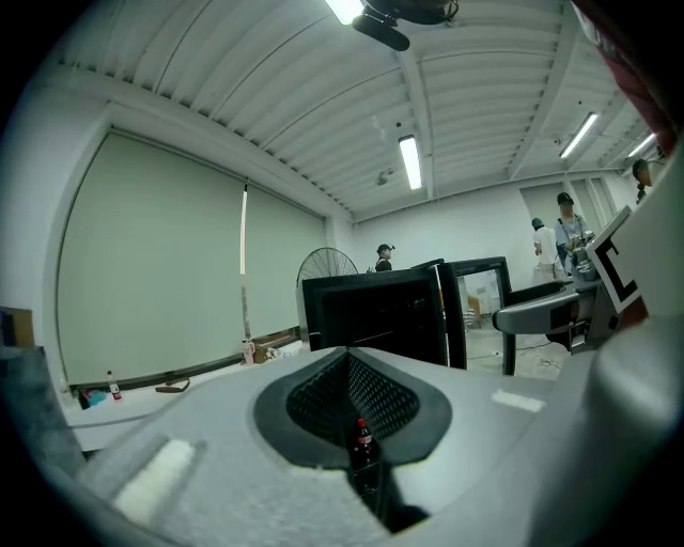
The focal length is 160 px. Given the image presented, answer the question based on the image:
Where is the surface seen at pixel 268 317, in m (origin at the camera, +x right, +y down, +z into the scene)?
(-0.934, 0.595, 1.866)

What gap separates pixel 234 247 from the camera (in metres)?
1.611

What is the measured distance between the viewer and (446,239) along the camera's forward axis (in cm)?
307.5

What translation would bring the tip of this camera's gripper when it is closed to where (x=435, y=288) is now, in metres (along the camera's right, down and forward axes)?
(0.254, 0.000, 0.312)

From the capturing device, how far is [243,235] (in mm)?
1720

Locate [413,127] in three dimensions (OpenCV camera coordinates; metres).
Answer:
(0.915, -1.884, 1.607)

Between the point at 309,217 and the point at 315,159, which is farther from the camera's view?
the point at 309,217

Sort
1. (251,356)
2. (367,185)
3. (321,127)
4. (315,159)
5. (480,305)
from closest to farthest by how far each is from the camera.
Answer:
(480,305), (251,356), (321,127), (315,159), (367,185)

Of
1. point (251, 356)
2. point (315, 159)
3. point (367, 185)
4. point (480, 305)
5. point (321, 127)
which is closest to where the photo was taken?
point (480, 305)

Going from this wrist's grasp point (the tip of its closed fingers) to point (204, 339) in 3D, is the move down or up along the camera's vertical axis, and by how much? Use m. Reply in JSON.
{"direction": "down", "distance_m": 0.600}

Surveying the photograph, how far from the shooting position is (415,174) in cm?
212.7

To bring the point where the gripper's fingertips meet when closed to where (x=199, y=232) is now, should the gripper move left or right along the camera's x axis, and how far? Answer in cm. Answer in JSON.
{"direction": "left", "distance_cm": 144.3}

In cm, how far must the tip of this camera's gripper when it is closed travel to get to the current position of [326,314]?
21.6

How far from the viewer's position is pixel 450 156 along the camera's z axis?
2.094 m

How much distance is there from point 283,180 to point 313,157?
0.547 m

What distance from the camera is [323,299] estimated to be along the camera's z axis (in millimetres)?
325

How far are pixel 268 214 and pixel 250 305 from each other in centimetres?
126.7

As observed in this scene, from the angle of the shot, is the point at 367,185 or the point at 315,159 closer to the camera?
the point at 315,159

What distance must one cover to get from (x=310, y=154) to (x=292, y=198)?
779 millimetres

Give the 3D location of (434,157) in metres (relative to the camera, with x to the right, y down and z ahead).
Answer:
(1.510, -1.880, 2.144)

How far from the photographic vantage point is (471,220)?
111.62 inches

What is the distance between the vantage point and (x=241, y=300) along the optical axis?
1.591 metres

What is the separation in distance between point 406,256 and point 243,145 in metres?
3.479

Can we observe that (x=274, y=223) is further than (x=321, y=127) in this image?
Yes

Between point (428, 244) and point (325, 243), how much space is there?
87.08 inches

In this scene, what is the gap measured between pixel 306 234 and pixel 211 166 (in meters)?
1.752

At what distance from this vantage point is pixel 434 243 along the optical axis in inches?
125.48
